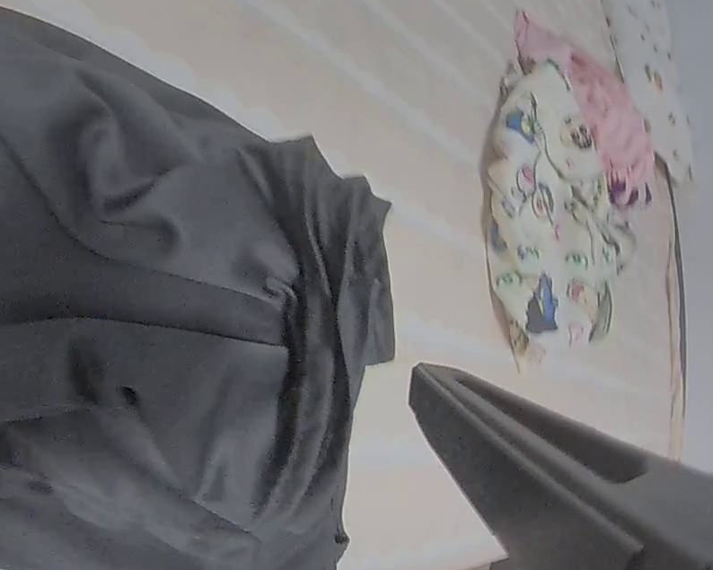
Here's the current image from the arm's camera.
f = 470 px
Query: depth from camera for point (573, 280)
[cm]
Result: 42.6 centimeters.
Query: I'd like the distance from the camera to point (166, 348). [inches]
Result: 6.5 inches.
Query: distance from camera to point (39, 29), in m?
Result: 0.135 meters.
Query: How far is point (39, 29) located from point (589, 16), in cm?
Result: 115.7 centimeters.
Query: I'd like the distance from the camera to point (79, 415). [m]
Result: 0.145 meters.
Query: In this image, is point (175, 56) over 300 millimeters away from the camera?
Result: No.
